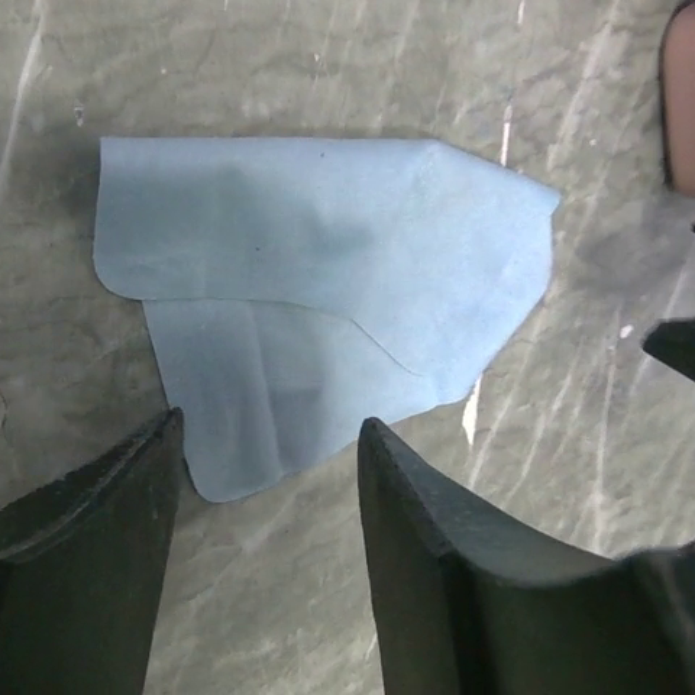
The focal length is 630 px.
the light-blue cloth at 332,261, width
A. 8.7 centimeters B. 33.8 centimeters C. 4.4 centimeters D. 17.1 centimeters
A.
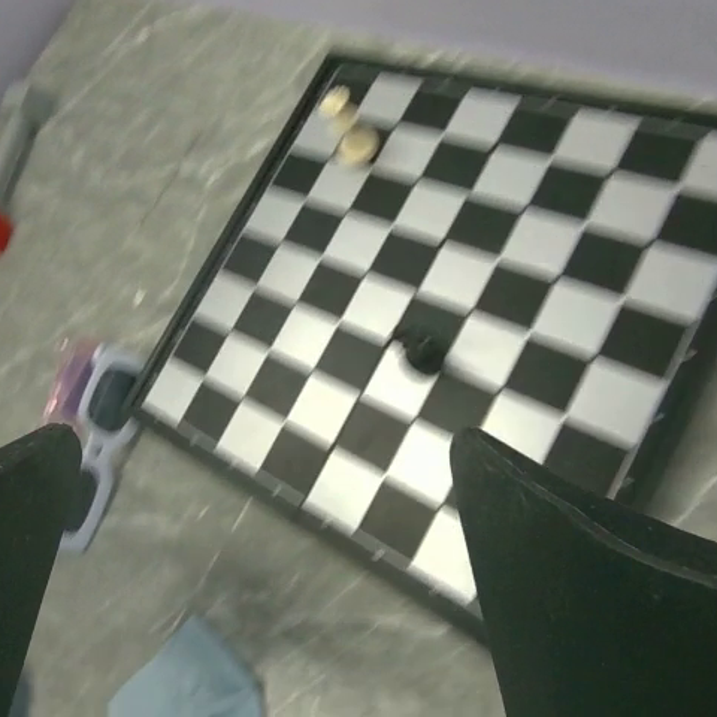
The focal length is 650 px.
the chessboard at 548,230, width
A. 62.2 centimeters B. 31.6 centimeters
B.
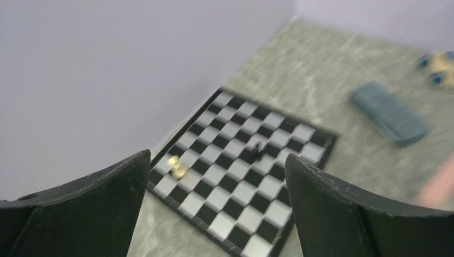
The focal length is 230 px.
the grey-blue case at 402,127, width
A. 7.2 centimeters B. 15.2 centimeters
A.
